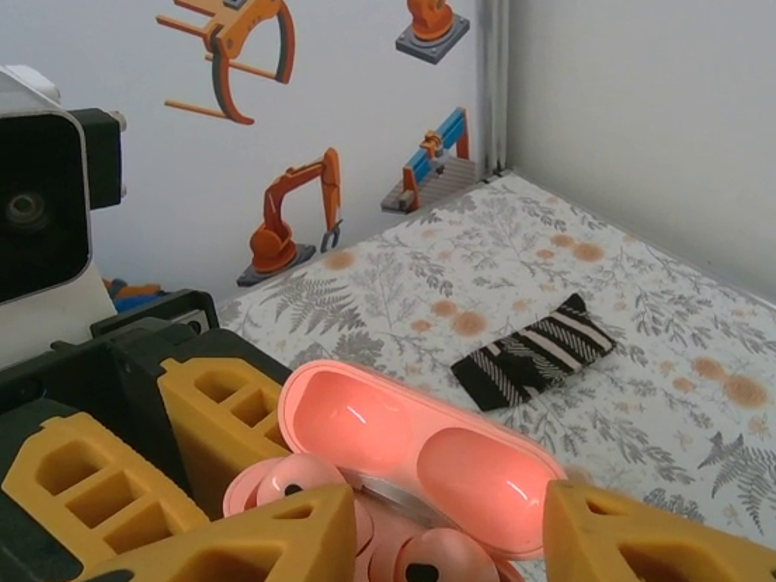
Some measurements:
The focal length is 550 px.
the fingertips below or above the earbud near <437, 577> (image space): above
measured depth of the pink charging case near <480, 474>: 10.3cm
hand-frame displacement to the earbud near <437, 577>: left 0.2cm, down 0.6cm, back 0.9cm
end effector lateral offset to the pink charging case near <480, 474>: right 0.6cm
